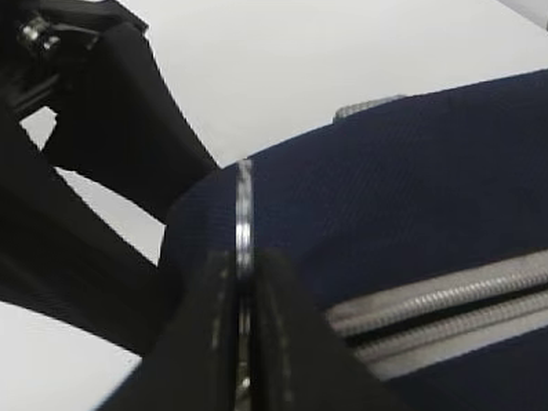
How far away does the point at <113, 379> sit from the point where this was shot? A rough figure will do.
The camera is 0.41 metres from the point at <113, 379>.
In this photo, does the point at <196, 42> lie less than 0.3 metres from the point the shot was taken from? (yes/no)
no
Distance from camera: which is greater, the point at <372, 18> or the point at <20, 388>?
I think the point at <372, 18>.
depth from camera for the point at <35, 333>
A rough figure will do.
Estimated at 0.44 metres.
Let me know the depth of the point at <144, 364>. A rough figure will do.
The camera is 0.08 metres from the point at <144, 364>.
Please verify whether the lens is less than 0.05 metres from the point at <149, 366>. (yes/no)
no
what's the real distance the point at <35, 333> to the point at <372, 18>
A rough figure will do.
Roughly 0.39 metres.
